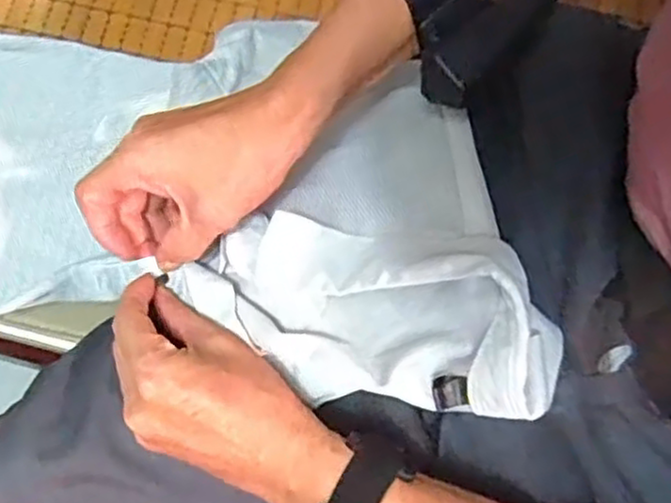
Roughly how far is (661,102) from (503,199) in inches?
3.01

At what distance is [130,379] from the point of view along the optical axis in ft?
1.135

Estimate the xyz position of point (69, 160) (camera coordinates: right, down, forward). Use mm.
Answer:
(-200, -69, 506)

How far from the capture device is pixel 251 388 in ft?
1.164

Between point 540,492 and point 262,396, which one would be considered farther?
point 540,492

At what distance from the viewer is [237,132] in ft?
1.220

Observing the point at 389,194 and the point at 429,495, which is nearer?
the point at 429,495

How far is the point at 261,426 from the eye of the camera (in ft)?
1.140

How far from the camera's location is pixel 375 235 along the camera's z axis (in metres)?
0.396

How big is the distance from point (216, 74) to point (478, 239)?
10.18 inches

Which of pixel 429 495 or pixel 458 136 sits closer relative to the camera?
pixel 429 495

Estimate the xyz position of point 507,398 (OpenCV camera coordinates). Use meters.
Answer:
(0.071, 0.064, 0.328)

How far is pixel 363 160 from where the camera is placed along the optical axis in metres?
0.434

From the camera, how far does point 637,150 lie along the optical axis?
1.182ft

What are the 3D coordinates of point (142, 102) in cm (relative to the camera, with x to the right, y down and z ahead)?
(-14.7, -11.3, 52.1)

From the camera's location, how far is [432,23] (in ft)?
1.293

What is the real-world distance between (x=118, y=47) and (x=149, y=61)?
5.3 centimetres

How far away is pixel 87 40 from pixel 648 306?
1.433ft

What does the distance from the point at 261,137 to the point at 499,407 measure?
0.569 ft

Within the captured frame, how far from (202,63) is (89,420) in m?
0.275

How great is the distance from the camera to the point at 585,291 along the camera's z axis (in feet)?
1.219
